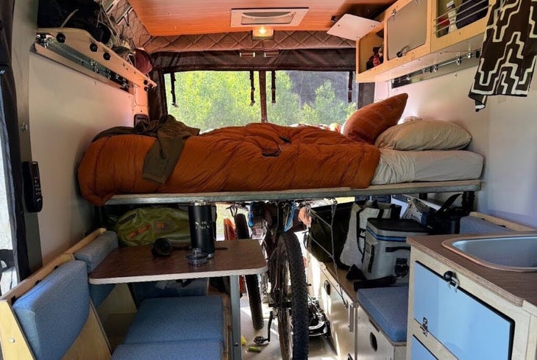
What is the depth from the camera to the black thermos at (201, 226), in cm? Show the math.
Edges: (204, 202), (208, 257)
Physical span parallel to the image plane ≈ 26.2 cm
Apparent span = √((208 - 204)² + (257 - 202)²) = 55 px
Focal length ≈ 360 px
Depth = focal length · physical span / apparent span = 360 · 26.2 / 55 = 171.5 cm
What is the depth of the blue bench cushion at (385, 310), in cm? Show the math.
Edges: (393, 286), (393, 341)
Physical span parallel to the image plane ≈ 25.3 cm
Apparent span = 341 - 286 = 55 px
Depth = focal length · physical span / apparent span = 360 · 25.3 / 55 = 165.6 cm
